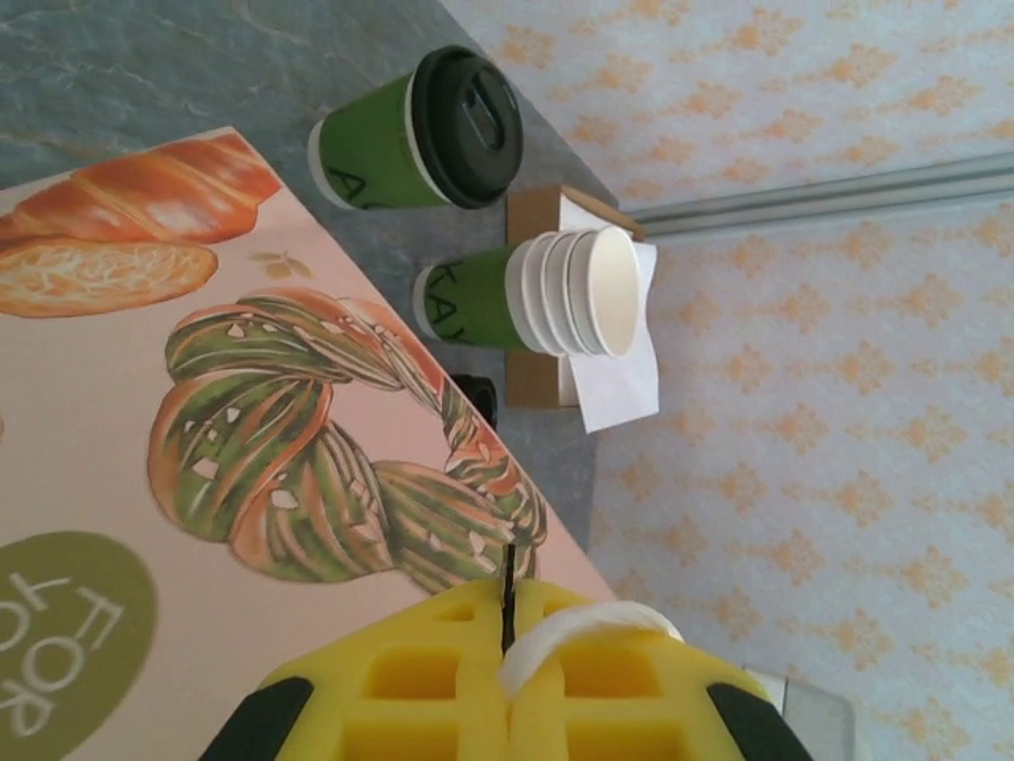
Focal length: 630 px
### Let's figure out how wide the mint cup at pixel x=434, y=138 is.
7.5 cm.

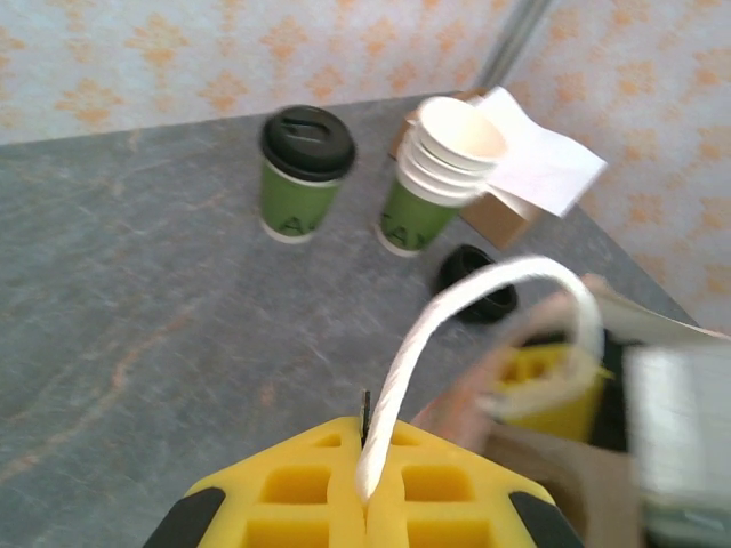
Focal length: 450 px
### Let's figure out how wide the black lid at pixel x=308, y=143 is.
8.2 cm.

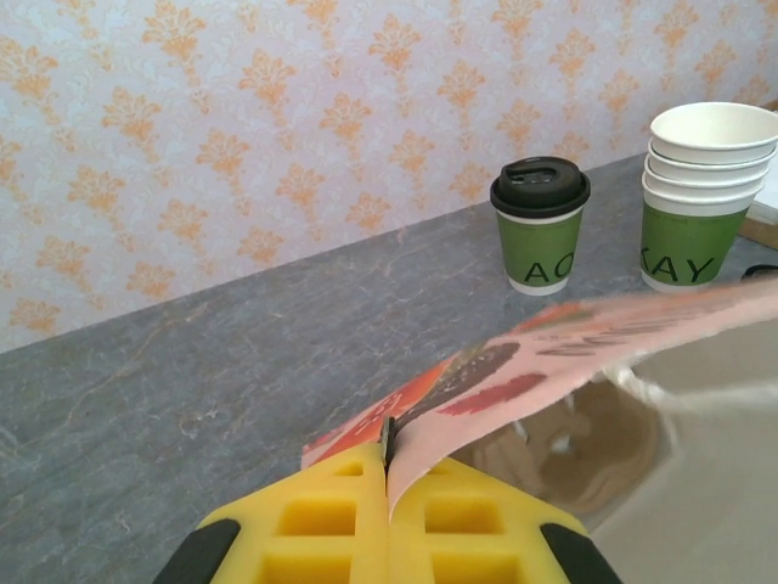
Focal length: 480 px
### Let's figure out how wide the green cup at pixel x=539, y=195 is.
7.7 cm.

